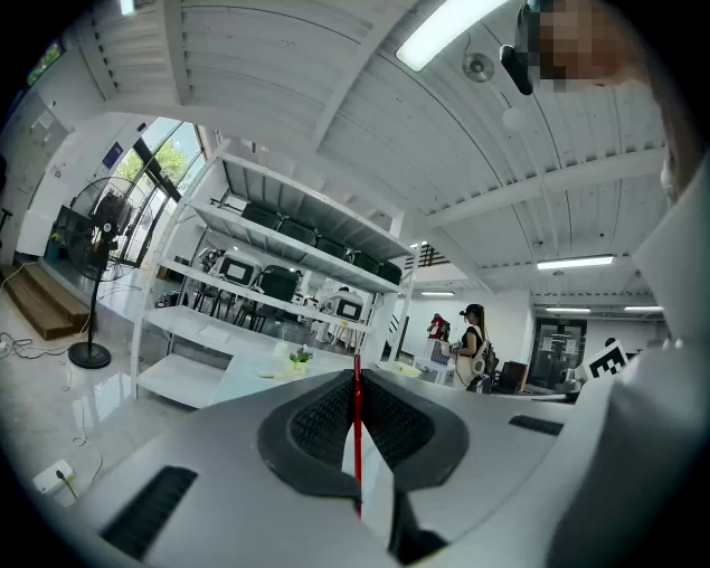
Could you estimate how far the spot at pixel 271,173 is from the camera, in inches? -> About 42 inches.
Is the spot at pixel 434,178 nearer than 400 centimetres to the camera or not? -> yes
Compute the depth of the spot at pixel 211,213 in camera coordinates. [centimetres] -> Estimated at 87 centimetres.
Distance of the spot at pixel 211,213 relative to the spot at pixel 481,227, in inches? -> Roughly 132 inches in a straight line.
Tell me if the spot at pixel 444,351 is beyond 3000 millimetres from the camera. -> no
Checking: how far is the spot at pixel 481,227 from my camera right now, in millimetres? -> 2295 millimetres from the camera.
